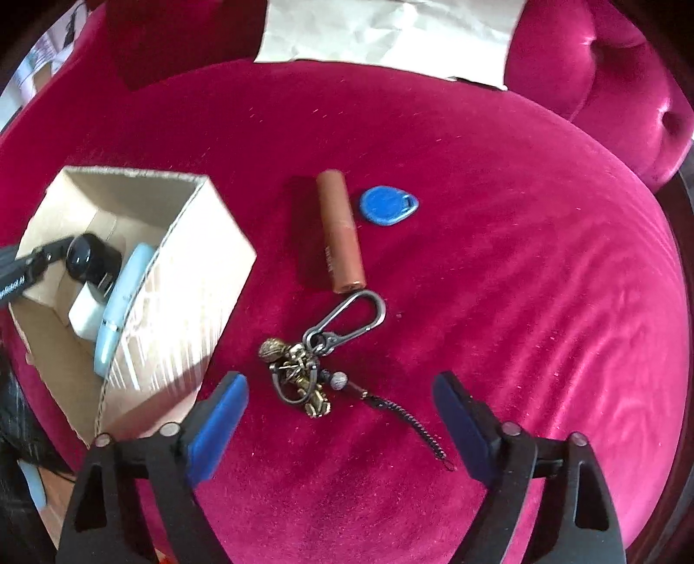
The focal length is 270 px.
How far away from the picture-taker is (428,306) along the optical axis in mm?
137

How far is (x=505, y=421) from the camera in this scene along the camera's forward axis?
0.118m

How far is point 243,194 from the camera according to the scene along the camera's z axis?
0.159m

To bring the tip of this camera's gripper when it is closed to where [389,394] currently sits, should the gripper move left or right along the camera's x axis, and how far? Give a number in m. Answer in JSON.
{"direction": "right", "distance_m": 0.022}

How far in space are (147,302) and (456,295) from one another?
146 mm

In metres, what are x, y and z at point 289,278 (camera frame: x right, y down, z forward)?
(-0.030, -0.012, 0.143)

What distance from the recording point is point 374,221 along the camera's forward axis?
5.80 inches

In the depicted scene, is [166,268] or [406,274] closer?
[166,268]

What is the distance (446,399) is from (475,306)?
0.066 meters

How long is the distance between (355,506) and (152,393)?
0.114 meters

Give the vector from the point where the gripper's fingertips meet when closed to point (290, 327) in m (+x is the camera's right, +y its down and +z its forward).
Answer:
(-0.029, -0.022, 0.007)

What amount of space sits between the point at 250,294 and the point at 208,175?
0.108 metres

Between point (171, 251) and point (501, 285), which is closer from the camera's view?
point (171, 251)

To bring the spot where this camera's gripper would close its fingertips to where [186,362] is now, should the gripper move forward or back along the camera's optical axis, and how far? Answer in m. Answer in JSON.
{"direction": "back", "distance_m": 0.021}

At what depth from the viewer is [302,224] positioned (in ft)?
0.497

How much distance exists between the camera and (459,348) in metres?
0.130

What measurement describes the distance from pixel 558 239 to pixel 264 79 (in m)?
0.323

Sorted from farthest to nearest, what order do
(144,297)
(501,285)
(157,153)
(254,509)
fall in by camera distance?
1. (157,153)
2. (501,285)
3. (254,509)
4. (144,297)

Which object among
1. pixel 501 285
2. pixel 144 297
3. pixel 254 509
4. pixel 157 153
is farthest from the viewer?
pixel 157 153

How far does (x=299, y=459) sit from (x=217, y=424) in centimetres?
6.0

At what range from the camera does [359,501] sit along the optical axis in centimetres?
11.0

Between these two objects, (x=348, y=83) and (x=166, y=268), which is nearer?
(x=166, y=268)

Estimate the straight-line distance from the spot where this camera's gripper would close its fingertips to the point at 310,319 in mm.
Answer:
33

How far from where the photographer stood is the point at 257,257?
0.147m

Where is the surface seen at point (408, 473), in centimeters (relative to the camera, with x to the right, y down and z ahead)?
(3.3, 9.0, 11.3)

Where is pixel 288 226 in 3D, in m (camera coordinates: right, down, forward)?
(-0.033, -0.044, 0.152)

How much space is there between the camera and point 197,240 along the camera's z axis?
92 mm
